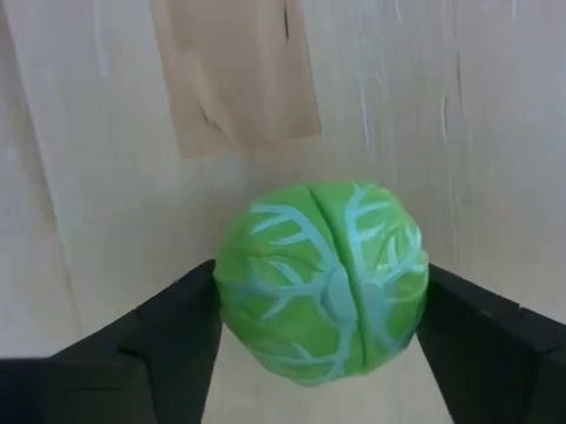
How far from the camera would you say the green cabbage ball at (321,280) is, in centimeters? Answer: About 7.7 cm.
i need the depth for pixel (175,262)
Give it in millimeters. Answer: About 122 mm.
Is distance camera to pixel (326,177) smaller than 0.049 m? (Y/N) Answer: N.
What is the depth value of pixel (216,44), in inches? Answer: About 4.4 in.
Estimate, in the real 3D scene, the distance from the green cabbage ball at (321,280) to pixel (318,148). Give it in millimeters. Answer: About 49 mm.
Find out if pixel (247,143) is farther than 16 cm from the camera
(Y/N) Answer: N.
